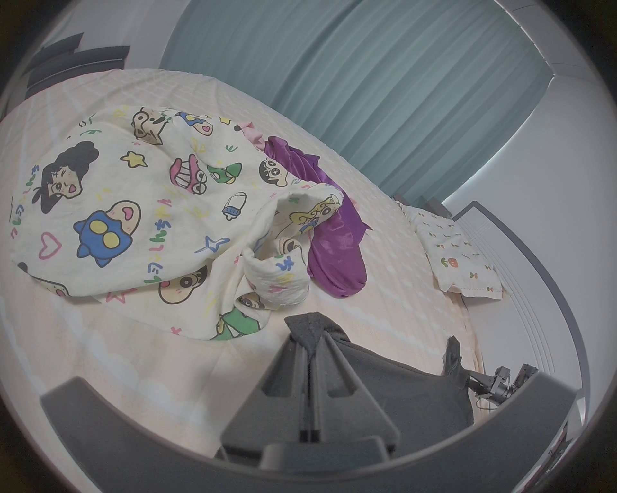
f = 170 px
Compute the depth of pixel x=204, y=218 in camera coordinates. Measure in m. 0.132 m
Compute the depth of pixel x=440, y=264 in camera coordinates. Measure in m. 0.545 m
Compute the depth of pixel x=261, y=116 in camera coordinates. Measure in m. 0.570 m
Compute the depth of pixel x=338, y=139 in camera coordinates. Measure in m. 1.154 m
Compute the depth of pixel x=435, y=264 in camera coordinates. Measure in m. 0.555 m
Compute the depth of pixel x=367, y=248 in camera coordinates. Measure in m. 0.346 m
